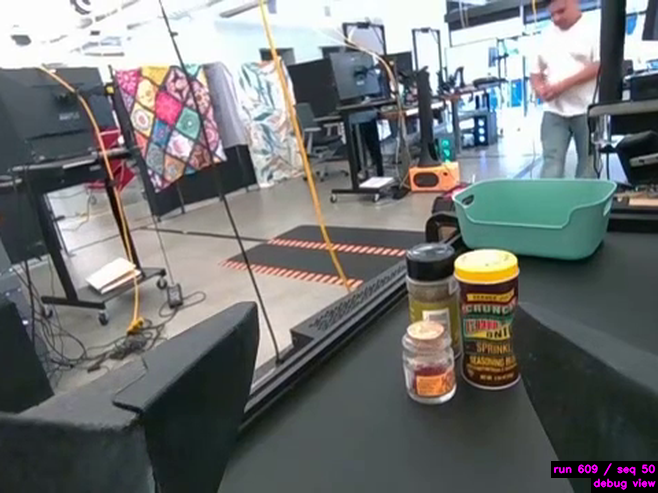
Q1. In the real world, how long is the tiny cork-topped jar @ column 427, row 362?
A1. 70 millimetres

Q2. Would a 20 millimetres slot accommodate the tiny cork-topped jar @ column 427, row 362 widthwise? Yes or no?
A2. no

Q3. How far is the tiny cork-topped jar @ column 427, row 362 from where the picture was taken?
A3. 352 millimetres

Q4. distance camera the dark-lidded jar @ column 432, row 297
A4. 394 millimetres

